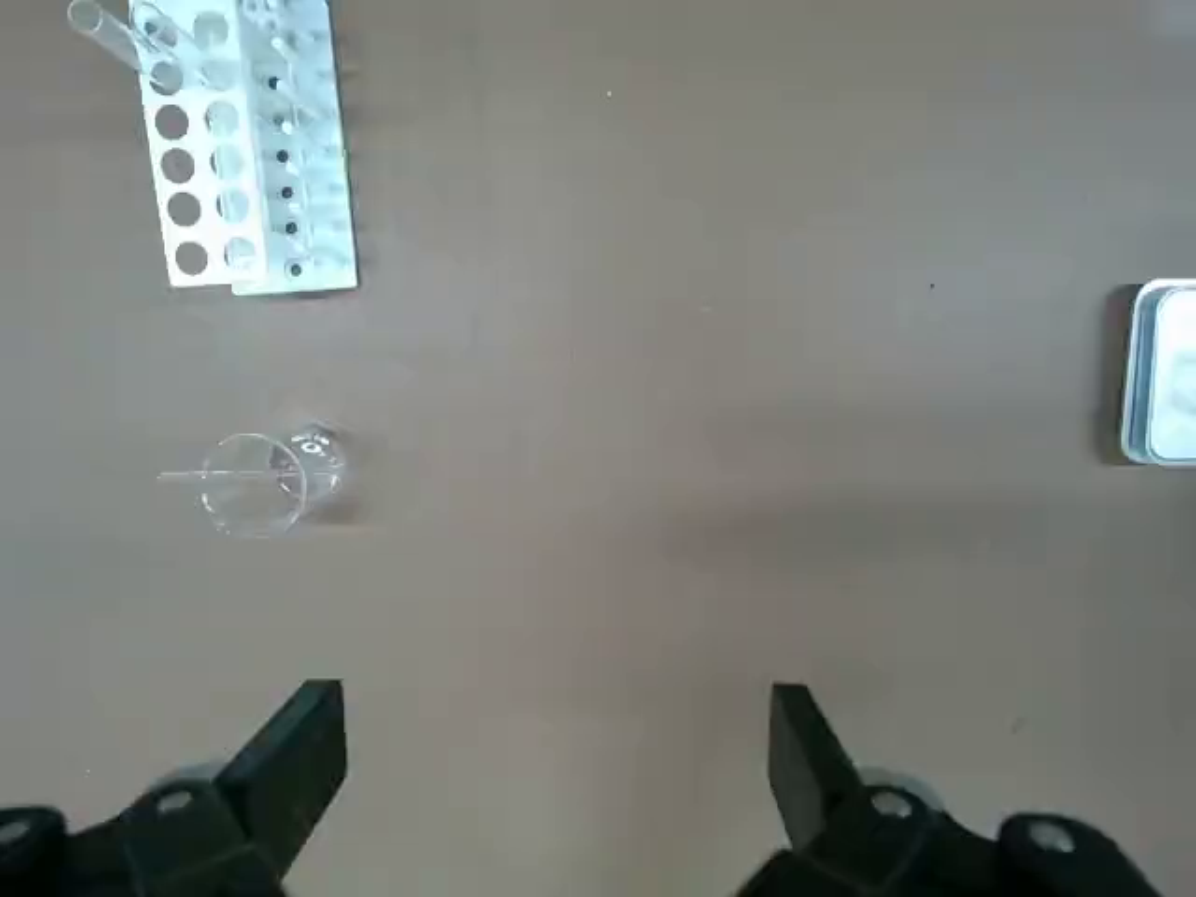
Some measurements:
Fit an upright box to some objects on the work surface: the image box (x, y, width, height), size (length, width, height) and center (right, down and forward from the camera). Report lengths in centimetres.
clear glass beaker: [159, 424, 187, 114], [14.8, 8.9, 1.8], [-28.5, 2.9, 60.7] cm

